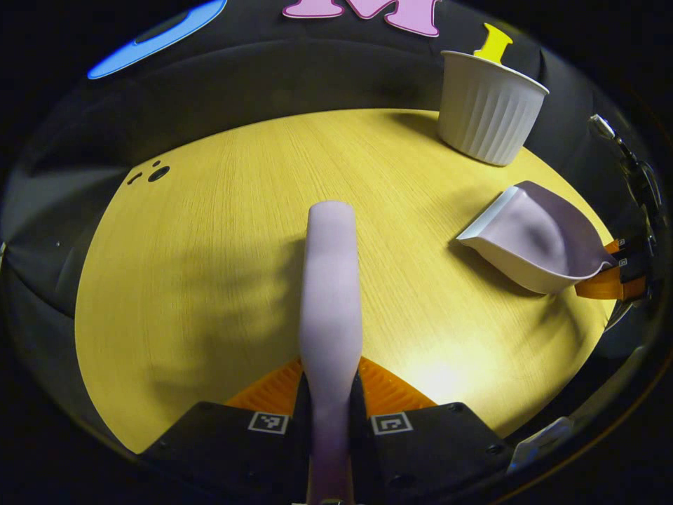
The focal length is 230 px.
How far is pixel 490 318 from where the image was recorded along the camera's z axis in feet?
0.56

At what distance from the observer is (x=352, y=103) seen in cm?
42.7

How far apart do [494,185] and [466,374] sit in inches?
12.51

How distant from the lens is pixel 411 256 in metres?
0.21

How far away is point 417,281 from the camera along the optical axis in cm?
19.6

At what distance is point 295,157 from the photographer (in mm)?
308

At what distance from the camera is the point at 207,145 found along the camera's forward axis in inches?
13.99

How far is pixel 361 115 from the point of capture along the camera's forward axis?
0.41 meters

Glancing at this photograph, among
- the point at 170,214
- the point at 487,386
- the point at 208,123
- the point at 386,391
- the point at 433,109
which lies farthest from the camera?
the point at 433,109

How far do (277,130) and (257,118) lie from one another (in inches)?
3.59

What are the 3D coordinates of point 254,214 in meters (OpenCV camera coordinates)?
(-0.095, -0.051, 0.244)

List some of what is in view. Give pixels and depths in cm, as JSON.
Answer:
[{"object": "small broom", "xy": [331, 280], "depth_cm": 11.9}, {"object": "ribbed white garbage bin", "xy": [488, 116], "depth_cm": 23.4}, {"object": "wooden desktop", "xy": [216, 266], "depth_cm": 20.6}]

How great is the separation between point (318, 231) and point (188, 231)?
0.19 m

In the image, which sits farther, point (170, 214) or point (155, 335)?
point (170, 214)

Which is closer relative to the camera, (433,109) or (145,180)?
(145,180)

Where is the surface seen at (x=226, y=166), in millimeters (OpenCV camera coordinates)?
(-174, -157, 304)

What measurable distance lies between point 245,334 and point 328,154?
0.29 m

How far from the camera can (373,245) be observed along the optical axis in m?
0.22
